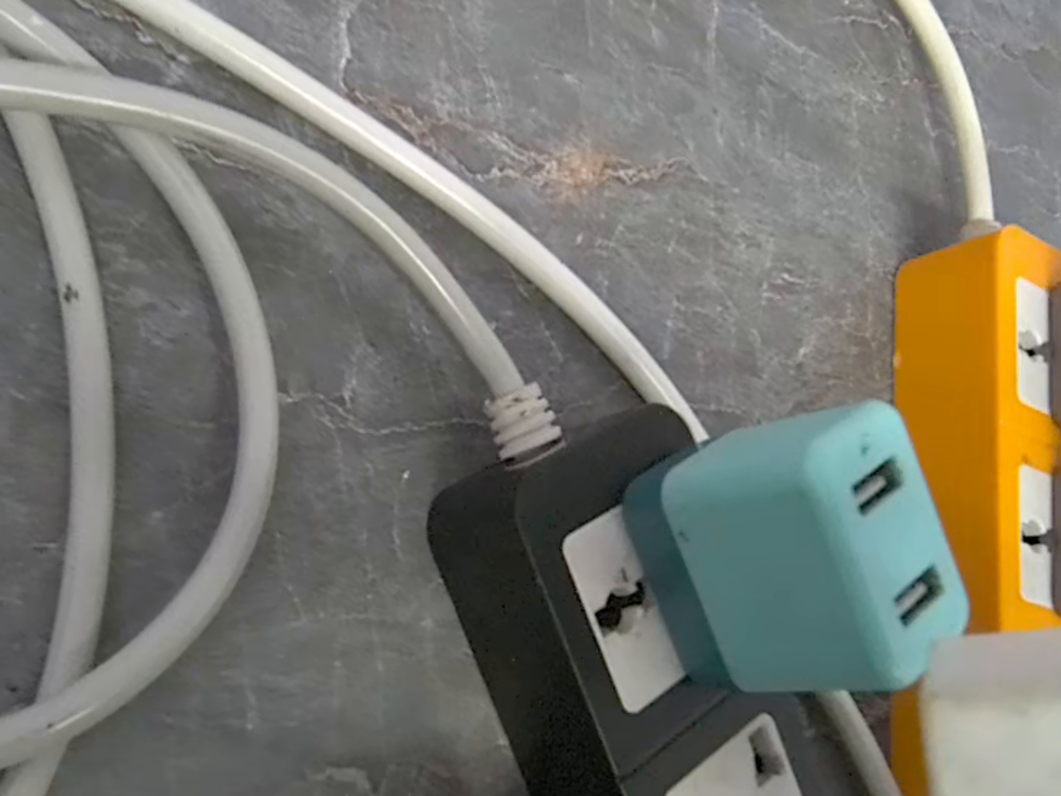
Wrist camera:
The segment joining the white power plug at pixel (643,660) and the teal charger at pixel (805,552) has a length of 41 millimetres.
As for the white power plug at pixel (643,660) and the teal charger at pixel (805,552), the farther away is the white power plug.
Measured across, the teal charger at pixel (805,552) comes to 48 millimetres.
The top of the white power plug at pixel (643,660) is 31 millimetres above the table.
